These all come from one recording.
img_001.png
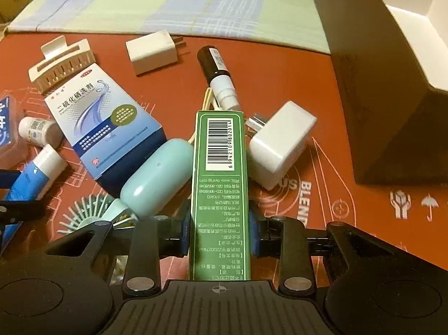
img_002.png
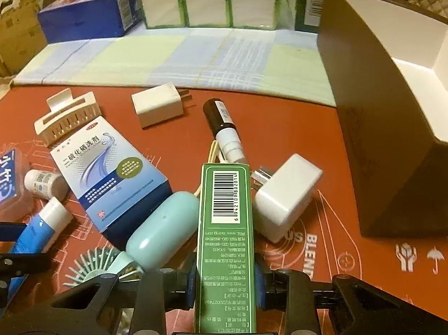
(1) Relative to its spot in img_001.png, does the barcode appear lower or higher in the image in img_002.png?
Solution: Lower.
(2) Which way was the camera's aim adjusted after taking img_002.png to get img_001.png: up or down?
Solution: Down.
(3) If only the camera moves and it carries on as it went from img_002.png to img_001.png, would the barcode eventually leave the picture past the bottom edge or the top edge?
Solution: The top edge.
